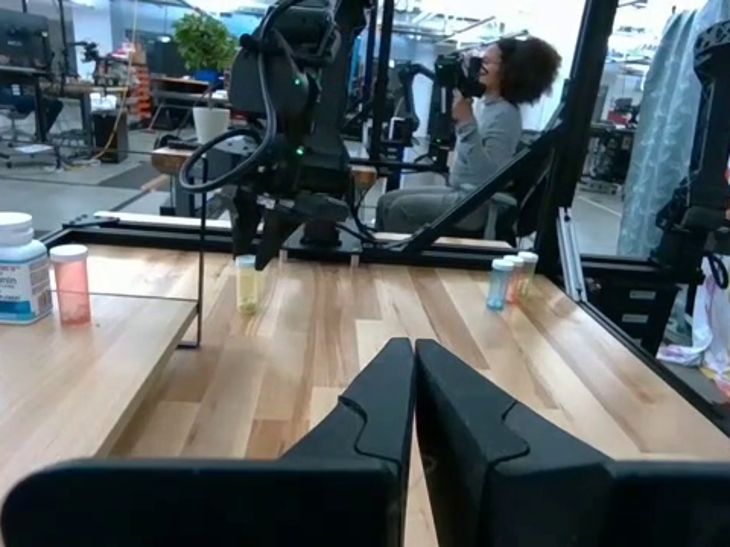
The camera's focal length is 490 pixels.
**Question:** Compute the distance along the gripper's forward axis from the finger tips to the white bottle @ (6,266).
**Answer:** Around 26.2 cm

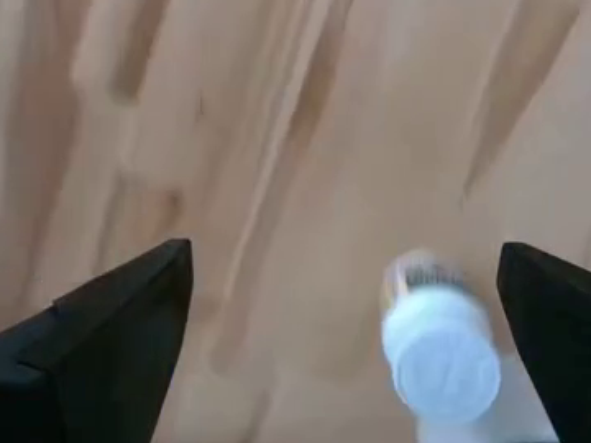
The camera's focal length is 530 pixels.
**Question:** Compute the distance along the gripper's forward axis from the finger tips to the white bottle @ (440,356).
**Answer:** Around 11.2 cm

